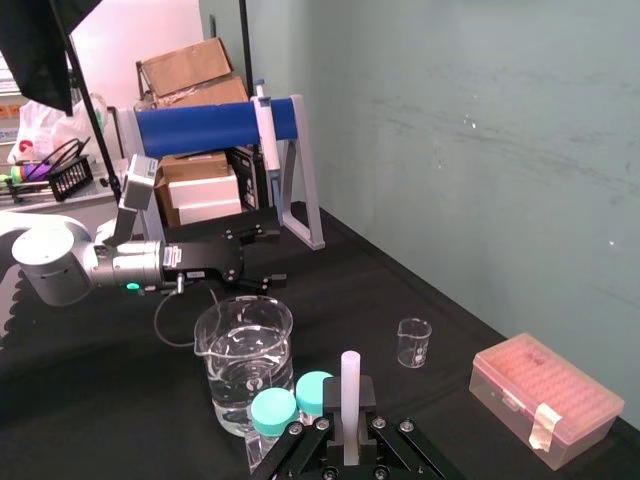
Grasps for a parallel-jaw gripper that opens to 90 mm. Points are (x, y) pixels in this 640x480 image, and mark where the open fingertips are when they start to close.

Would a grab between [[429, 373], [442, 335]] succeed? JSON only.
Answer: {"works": false, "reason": "slips"}

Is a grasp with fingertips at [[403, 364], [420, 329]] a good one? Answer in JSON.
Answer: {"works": true}

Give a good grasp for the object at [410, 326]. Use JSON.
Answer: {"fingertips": [[389, 341], [436, 350]]}

